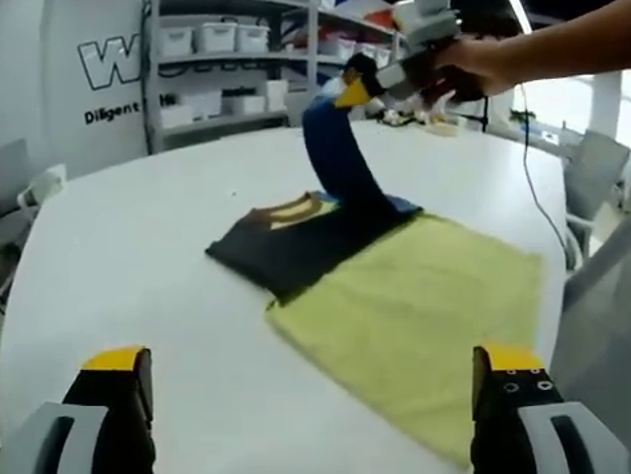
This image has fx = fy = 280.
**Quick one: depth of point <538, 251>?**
~37.8 cm

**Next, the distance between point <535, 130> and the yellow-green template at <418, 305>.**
~408.2 cm

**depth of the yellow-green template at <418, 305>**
~29.5 cm

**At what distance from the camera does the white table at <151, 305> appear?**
~28.1 cm

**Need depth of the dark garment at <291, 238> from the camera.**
~40.3 cm

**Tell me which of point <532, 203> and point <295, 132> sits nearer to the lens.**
point <532, 203>

